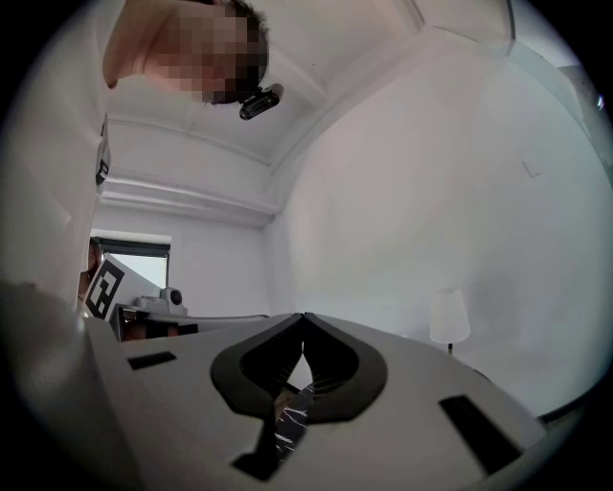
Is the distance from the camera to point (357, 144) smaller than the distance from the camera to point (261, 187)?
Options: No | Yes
Yes
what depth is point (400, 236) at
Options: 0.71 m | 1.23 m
0.71 m
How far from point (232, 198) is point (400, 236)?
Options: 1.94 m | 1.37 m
1.37 m
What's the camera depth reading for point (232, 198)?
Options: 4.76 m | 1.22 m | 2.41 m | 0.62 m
1.22 m
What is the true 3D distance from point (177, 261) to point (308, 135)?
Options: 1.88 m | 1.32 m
1.88 m
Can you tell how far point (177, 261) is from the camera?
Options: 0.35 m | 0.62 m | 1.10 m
1.10 m
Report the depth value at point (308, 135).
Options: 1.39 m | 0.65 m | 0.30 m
1.39 m
